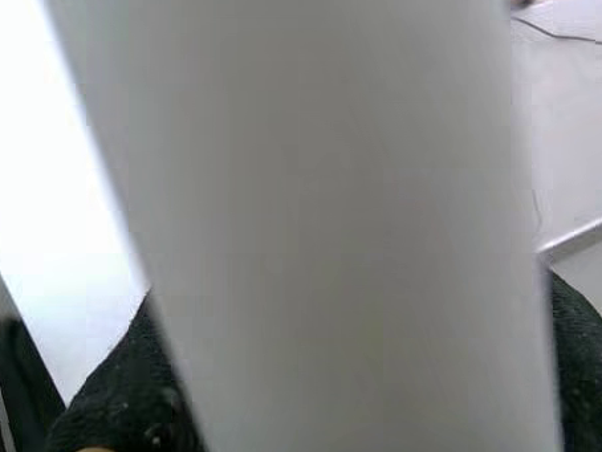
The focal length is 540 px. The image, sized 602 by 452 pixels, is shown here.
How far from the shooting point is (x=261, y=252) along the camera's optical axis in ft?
0.204

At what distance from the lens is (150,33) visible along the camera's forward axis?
0.186ft

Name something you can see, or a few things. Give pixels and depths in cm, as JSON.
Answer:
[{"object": "leg", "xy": [312, 245], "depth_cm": 6.1}]

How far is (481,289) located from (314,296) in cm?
2.0

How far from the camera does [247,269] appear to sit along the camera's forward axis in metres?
0.063

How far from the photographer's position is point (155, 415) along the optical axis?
0.205 feet

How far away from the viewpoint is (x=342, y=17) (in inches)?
2.09

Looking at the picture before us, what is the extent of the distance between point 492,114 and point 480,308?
23 millimetres

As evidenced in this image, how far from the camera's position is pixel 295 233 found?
6.1cm

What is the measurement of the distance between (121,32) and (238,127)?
0.058 ft

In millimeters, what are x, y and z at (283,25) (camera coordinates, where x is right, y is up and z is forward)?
(-2, 20, 53)

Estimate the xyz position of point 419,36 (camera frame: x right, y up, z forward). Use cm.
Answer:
(1.2, 2.0, 5.5)

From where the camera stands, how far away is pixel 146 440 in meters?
0.062

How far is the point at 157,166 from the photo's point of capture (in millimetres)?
62
